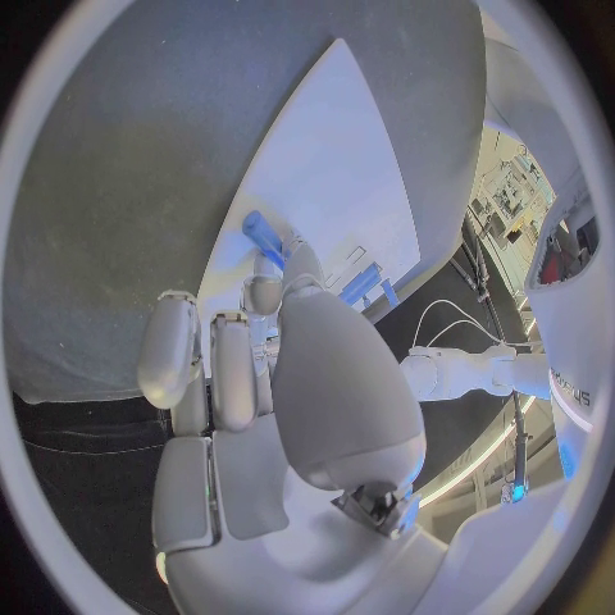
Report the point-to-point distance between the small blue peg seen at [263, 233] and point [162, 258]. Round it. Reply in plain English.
roughly 0.07m
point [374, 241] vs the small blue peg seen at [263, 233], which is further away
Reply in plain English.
Point [374, 241] is more distant.
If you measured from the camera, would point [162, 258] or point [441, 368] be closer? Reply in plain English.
Point [162, 258], by the look of it.
